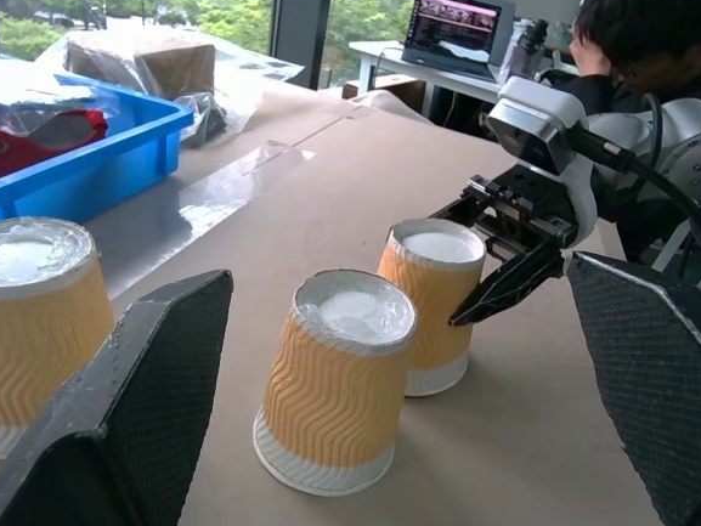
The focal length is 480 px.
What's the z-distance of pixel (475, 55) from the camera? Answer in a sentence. The distance from the camera to pixel (475, 55) is 142.0 cm.
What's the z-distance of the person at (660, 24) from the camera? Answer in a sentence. The distance from the camera to the person at (660, 24) is 73.0 cm.
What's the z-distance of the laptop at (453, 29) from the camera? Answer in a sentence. The distance from the camera to the laptop at (453, 29) is 140.8 cm.
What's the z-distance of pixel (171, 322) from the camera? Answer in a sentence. The distance from the camera to pixel (171, 322) is 7.2 cm.
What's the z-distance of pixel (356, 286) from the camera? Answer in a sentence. The distance from the camera to pixel (356, 286) is 22.2 cm.
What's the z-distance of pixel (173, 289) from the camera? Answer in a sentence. The distance from the camera to pixel (173, 289) is 8.1 cm.
